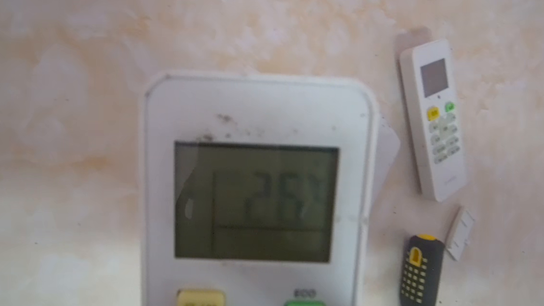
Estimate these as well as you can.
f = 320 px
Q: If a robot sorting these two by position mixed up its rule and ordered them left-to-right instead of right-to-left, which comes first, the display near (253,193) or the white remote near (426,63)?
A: The display
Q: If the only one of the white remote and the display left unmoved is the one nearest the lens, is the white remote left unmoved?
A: No
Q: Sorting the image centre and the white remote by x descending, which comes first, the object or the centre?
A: The object
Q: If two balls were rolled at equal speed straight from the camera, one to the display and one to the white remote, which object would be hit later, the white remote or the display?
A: The white remote
